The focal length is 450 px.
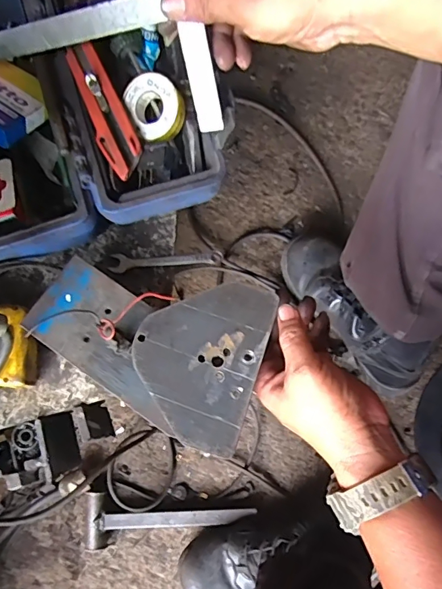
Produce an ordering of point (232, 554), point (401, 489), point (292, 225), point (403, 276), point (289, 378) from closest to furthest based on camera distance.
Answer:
point (401, 489) < point (289, 378) < point (403, 276) < point (232, 554) < point (292, 225)

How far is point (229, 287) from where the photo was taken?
1.264ft

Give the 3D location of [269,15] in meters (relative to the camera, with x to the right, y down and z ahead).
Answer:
(0.029, -0.173, 0.300)

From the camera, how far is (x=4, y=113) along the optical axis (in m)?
0.393

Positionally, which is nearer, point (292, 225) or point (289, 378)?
point (289, 378)

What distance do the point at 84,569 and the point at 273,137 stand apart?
0.774 metres

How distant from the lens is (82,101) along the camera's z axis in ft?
1.345

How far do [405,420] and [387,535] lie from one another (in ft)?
1.502

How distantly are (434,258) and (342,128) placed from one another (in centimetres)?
42.3

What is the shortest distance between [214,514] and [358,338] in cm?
33.3

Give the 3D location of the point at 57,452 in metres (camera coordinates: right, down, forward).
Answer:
(-0.163, 0.158, 0.435)

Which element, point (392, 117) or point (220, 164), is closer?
point (220, 164)

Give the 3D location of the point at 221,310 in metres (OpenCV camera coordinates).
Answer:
(0.000, 0.014, 0.381)

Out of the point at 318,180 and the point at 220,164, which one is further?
the point at 318,180

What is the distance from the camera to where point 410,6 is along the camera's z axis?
0.962ft

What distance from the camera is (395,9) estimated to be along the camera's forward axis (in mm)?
296

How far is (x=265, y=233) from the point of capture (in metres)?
0.781

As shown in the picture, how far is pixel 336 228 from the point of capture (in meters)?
0.790

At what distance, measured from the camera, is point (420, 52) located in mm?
325

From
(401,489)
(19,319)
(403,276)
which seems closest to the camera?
(401,489)

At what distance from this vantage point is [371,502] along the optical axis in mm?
304

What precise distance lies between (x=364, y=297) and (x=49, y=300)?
0.384m
